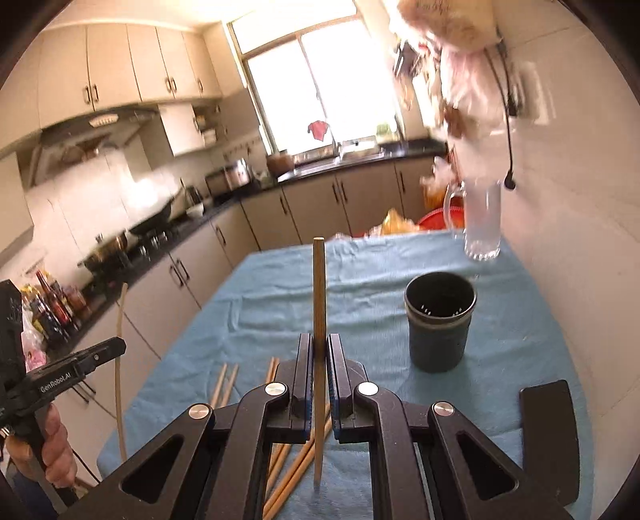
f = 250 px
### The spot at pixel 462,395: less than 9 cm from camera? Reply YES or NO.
NO

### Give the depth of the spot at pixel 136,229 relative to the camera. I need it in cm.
116.5 cm

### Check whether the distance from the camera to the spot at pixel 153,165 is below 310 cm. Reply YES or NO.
YES

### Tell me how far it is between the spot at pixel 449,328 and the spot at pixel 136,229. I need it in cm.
156.9 cm

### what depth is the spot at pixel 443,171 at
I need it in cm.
100.3 cm

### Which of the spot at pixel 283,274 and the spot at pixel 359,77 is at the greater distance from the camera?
The spot at pixel 359,77

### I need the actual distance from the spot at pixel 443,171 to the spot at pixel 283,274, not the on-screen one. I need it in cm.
96.5 cm

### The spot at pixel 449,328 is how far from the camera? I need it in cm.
21.1 cm

